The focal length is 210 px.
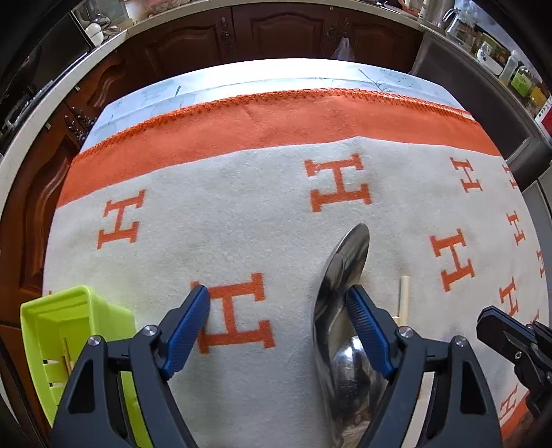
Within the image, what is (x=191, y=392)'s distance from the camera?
0.315 ft

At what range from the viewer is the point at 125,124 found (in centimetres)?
19.0

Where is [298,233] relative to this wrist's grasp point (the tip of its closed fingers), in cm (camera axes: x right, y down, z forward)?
(1.5, -3.5, 0.3)

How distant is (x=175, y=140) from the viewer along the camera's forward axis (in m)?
0.167

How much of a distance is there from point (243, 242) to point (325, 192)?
6.6 cm

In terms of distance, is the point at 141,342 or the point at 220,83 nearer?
the point at 141,342

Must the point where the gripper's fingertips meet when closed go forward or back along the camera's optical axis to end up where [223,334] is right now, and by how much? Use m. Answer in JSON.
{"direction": "back", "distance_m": 0.020}

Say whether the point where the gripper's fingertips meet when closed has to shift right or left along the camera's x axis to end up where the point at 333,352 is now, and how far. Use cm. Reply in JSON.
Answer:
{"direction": "right", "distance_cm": 3.3}

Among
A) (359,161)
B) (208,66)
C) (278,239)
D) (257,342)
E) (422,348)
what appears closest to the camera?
(422,348)

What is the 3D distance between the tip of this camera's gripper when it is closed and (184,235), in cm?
6.9

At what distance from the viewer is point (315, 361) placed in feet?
0.339

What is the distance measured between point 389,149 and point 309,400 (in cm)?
20.4

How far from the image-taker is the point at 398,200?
0.467ft

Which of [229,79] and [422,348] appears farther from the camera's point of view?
[229,79]

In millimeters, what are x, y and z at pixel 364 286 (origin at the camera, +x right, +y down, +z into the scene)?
(56, 33, 120)

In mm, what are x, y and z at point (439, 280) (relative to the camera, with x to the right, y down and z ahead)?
(122, 35, 119)

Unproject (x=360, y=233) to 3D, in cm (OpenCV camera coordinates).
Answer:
(5.3, 0.0, 12.3)

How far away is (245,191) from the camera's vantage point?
0.145m

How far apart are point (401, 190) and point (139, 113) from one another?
30.4 centimetres

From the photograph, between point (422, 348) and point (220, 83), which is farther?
point (220, 83)

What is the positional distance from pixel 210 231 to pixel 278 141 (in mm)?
92

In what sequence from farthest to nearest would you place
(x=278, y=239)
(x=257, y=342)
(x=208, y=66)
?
(x=208, y=66) → (x=278, y=239) → (x=257, y=342)

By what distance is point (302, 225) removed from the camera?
0.444 feet

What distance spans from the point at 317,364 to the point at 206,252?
95mm

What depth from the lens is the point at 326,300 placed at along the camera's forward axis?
110 mm

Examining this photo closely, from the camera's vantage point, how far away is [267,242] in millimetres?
131

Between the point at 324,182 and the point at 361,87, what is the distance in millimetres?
183
